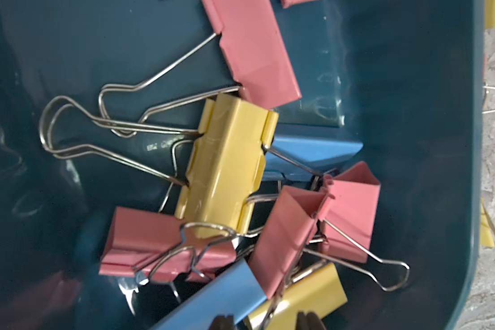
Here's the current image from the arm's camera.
Swinging the camera left or right would put the dark teal storage box at (2, 9) closer to the centre of view. Which is it? Answer in JSON.
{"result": "left"}
Sliding the dark teal storage box at (2, 9) straight sideways out of the frame, which way is the longer trip, left or right? Answer in JSON.
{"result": "right"}
